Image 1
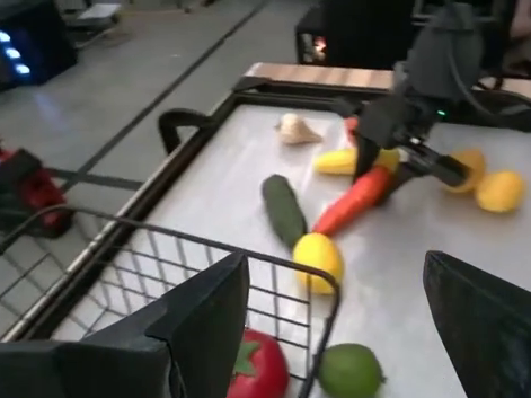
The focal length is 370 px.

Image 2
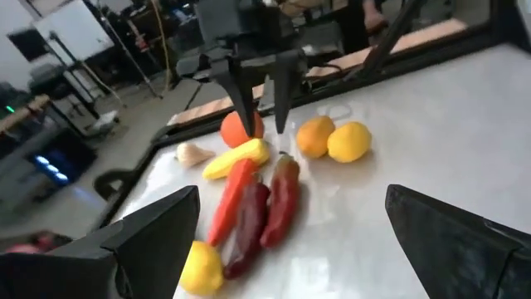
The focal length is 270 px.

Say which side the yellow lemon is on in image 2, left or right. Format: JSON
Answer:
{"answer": "right"}
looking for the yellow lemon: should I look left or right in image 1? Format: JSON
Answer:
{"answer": "right"}
